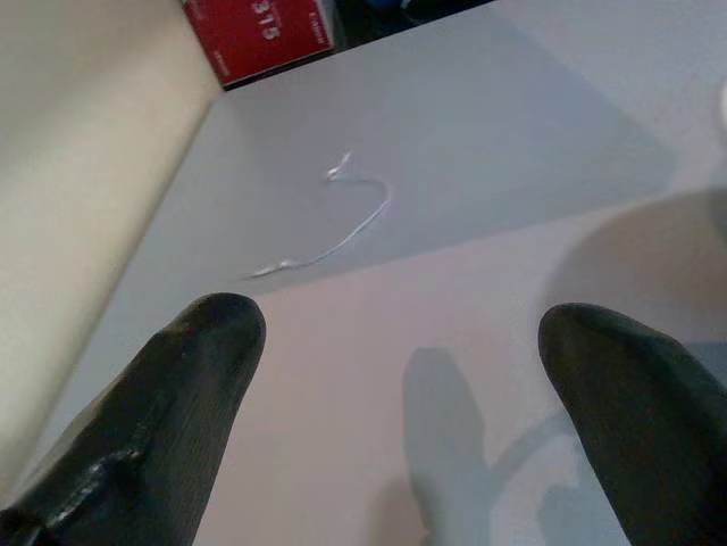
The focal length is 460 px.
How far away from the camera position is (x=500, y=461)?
0.144 m

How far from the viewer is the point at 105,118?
33.4cm

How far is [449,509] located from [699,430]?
3.81 inches

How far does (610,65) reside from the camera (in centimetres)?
31.1

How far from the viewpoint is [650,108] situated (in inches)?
10.18

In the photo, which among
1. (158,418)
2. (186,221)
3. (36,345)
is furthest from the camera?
(186,221)

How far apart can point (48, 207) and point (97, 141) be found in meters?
0.077

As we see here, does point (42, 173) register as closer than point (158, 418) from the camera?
No

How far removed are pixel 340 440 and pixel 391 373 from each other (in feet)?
0.104

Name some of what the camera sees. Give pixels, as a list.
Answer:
- thin white thread (347, 238)

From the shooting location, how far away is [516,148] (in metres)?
0.270

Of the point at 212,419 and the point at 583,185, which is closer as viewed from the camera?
the point at 212,419

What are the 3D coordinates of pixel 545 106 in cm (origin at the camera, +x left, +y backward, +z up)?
(-11.4, -29.7, 10.7)

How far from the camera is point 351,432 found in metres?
0.166

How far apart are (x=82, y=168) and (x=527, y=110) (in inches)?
11.46

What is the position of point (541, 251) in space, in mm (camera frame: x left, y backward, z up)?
(-76, -204, 9)

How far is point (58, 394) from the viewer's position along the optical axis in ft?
0.777

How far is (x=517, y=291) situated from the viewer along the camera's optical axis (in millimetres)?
191
